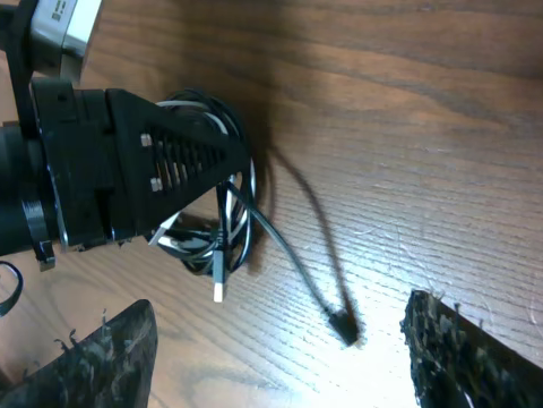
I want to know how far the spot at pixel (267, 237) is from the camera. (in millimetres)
237 millimetres.

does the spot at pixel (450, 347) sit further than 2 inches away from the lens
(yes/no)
Yes.

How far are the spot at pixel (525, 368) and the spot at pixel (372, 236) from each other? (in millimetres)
About 140 millimetres apart.

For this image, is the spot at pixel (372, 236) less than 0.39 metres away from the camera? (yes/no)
Yes.

